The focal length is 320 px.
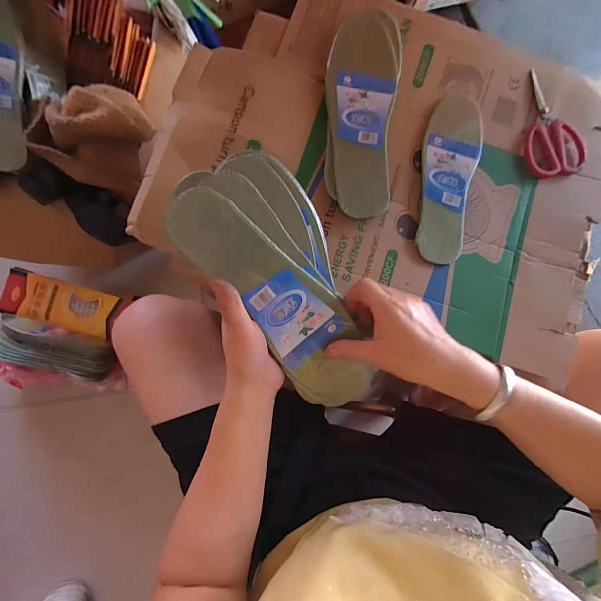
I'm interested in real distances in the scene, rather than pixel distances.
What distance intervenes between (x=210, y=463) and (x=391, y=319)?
218 millimetres

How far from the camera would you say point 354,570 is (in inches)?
8.90

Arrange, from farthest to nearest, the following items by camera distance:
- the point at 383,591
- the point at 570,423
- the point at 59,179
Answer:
the point at 59,179 → the point at 570,423 → the point at 383,591

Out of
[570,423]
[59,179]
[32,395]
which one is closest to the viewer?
[570,423]

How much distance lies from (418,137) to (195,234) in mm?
311

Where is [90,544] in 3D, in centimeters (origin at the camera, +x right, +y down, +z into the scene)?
(-58.9, 68.4, 88.6)

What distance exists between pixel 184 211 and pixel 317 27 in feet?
1.105

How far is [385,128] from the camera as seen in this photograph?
406 mm

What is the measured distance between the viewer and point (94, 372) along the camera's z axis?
0.726m

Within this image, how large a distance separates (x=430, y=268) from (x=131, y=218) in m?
0.348

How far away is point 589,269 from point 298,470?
1.455 feet

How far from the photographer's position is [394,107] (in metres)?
0.413

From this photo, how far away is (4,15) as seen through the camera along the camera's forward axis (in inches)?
19.02

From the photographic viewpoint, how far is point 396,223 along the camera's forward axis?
0.404 metres

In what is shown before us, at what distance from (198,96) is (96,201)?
1.017 feet

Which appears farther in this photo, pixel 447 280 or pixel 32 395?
pixel 32 395

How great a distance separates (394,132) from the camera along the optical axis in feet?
1.353

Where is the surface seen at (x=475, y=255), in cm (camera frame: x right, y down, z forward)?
(22.0, -5.6, 40.8)

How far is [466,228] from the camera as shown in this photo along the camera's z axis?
408mm

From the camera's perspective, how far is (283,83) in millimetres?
408

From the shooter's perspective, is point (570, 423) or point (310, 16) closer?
point (570, 423)

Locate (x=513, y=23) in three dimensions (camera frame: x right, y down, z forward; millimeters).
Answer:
(614, -796, 956)

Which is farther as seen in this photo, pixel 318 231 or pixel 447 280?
pixel 447 280
